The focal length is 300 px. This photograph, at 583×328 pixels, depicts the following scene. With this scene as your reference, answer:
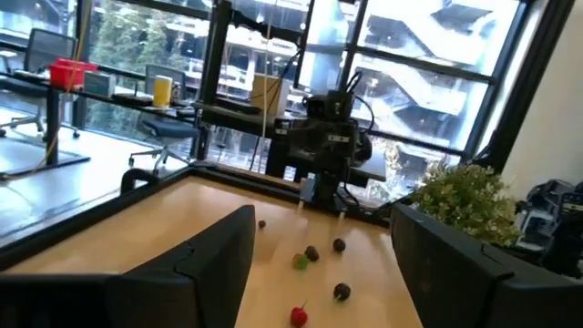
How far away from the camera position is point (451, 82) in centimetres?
327.1

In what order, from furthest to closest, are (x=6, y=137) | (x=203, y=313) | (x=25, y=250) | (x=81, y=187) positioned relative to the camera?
(x=6, y=137)
(x=81, y=187)
(x=25, y=250)
(x=203, y=313)

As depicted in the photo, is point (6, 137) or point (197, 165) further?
point (6, 137)

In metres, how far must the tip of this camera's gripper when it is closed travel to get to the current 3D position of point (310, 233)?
0.537

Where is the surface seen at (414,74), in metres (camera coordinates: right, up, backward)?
(1.341, 1.036, -3.284)

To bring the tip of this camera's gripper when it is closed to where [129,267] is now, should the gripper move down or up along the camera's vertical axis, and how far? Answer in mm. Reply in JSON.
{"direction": "down", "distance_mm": 119}

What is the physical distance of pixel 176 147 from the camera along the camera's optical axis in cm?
330.7

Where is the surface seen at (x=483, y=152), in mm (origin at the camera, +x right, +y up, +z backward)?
(443, 33, -686)

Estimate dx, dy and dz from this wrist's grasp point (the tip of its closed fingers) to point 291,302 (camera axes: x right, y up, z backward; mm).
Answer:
(-15, -170, -302)

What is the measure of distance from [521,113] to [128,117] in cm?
369.5

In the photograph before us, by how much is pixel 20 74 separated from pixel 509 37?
14.315ft

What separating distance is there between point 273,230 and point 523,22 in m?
3.651

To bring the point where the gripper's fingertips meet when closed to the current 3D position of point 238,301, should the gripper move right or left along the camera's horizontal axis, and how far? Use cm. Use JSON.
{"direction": "left", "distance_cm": 2.7}

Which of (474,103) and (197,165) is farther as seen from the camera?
(474,103)

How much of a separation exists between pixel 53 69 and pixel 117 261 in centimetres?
230.3

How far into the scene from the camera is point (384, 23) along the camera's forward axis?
314.4 centimetres

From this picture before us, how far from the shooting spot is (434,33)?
3.123 metres

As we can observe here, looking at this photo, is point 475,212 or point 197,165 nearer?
point 475,212

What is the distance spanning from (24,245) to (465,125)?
3806mm

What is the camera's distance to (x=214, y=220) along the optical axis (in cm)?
59.0

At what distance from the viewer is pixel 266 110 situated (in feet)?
4.022

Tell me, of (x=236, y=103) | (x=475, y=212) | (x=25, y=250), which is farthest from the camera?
(x=236, y=103)

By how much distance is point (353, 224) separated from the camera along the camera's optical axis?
0.738 metres

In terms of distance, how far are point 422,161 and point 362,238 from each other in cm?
313.4

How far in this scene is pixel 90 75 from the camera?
77.49 inches

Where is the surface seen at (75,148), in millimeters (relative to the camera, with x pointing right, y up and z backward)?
(-2269, 194, -3022)

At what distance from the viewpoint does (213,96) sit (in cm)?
119.6
